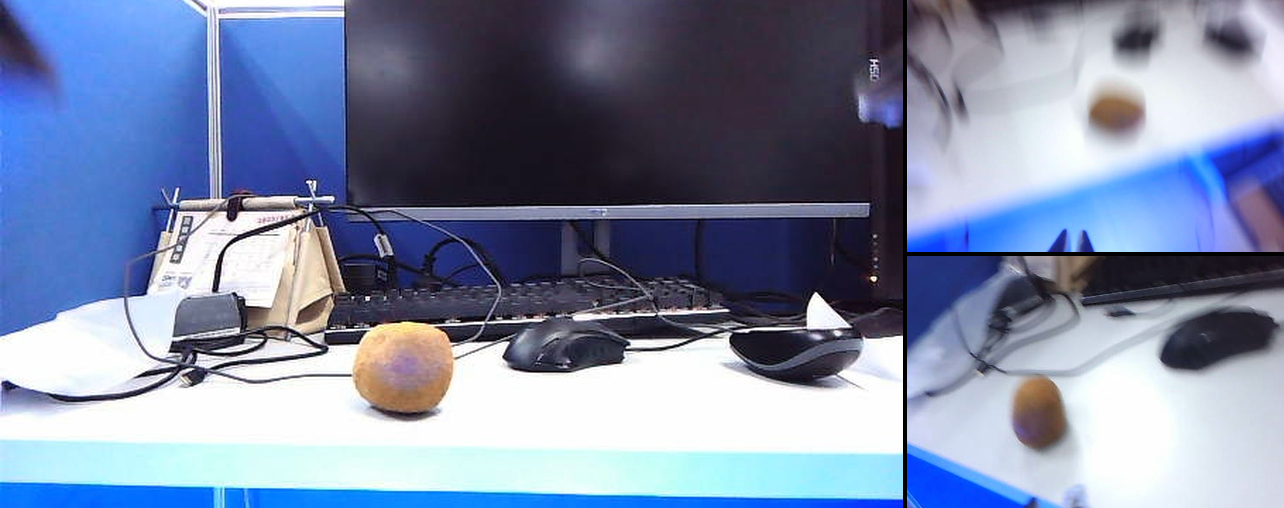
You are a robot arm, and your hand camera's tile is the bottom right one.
The physical width of the kiwi near (1038,411) comes out to 5.0 centimeters.
